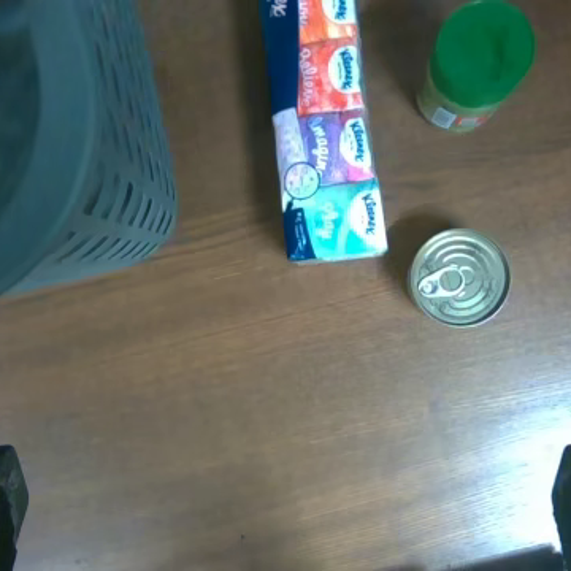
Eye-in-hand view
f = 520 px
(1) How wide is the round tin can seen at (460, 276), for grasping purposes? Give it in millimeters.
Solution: 76
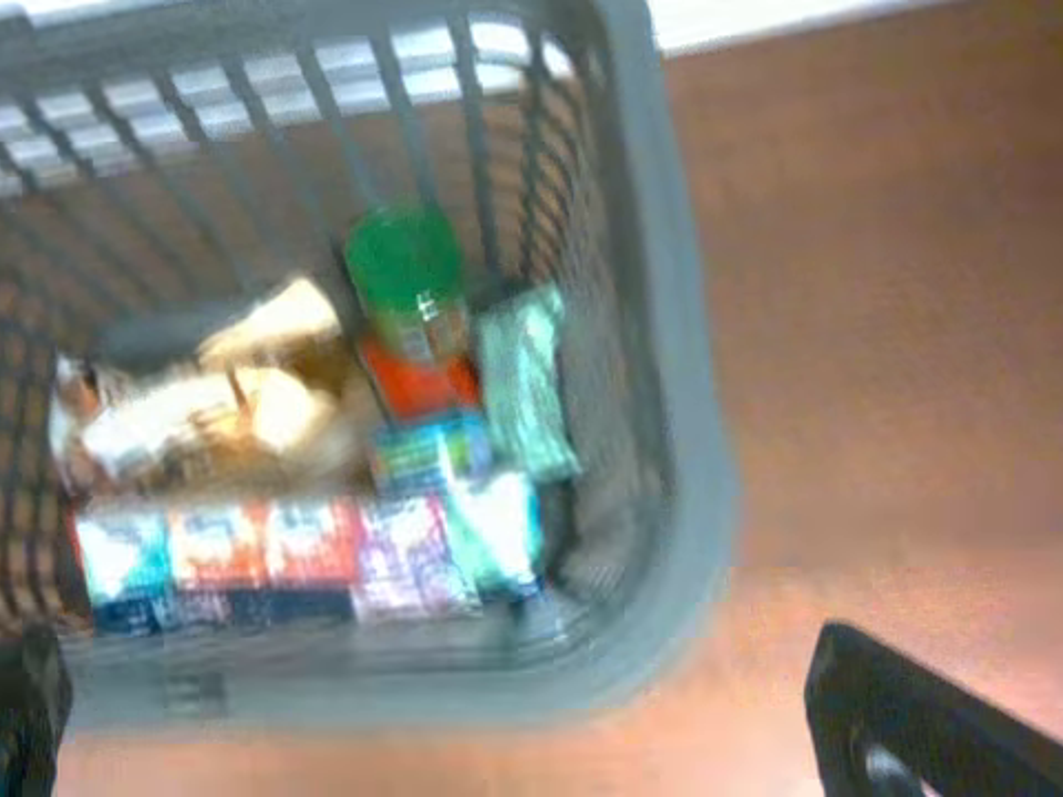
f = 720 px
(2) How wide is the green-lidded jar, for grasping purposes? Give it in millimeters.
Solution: 61
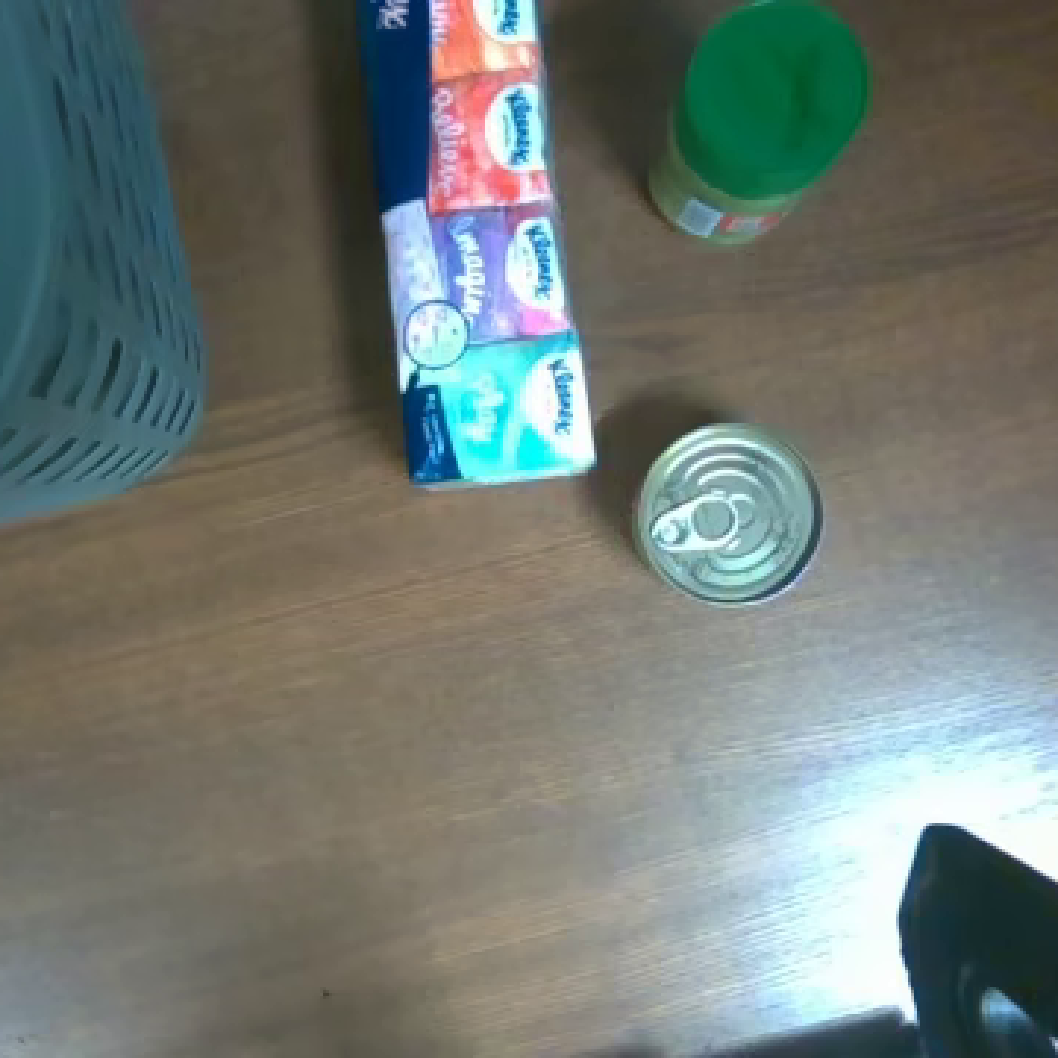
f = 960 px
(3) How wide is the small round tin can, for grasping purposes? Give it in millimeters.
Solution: 75
